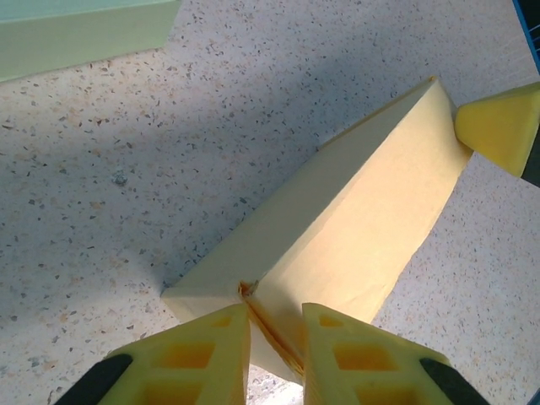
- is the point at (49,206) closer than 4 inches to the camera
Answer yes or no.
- no
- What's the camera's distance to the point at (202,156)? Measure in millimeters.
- Roughly 201 millimeters from the viewpoint.
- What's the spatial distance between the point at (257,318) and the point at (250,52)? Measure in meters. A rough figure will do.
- 0.20 meters
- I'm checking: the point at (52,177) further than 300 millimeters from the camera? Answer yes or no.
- no
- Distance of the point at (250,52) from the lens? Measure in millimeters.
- Close to 236 millimeters.
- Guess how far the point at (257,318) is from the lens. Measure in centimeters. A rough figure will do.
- Maybe 9 centimeters.
